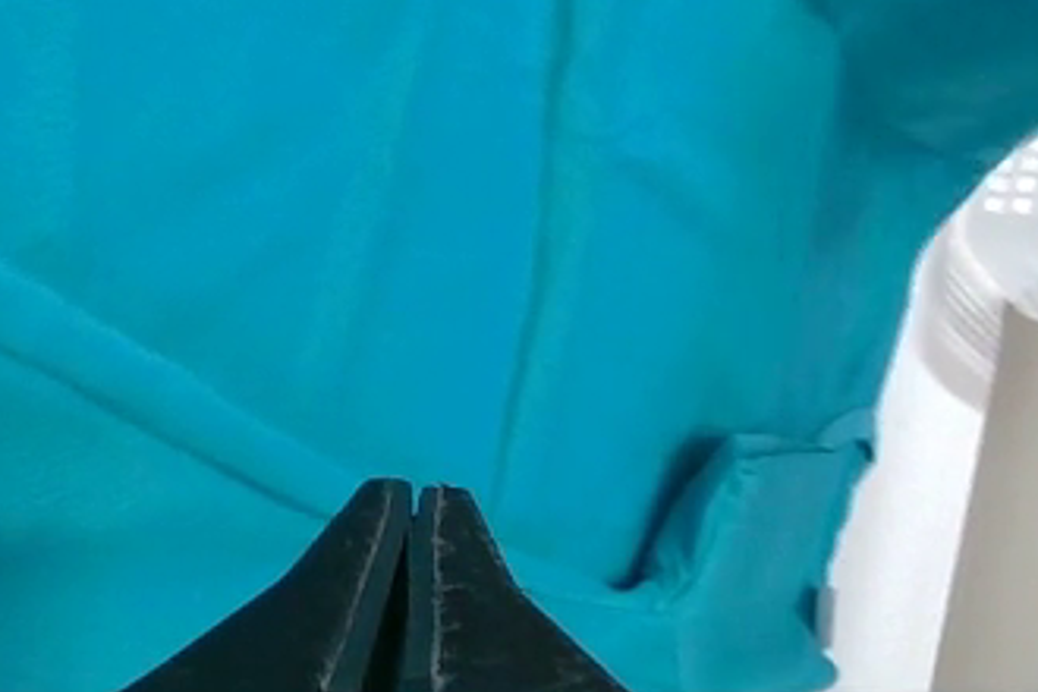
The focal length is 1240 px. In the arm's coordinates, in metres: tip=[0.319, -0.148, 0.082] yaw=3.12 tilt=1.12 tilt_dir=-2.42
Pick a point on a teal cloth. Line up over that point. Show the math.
Teal cloth: pixel (108, 86)
Spot straight below the gripper: (49, 427)
Gap right in the image ~ 0.016 m
Gap up in the image ~ 0.050 m
Image right, in the arm's axes = (cos(yaw), sin(yaw)) = (cos(3.12), sin(3.12)) = (-1.000, 0.022)
Image up, in the arm's axes = (-sin(yaw), cos(yaw)) = (-0.022, -1.000)
Move = gap right * image right + gap up * image up = 0.016 * (-1.000, 0.022) + 0.050 * (-0.022, -1.000) = (-0.017, -0.050) m
Goal = tip + move = (0.319, -0.148) + (-0.017, -0.050) = (0.302, -0.198) m
Length of the move = sqrt((-0.017)**2 + (-0.050)**2) = 0.053 m
Lined up already (within 0.02 m)? 0.053 >= 0.02, so no
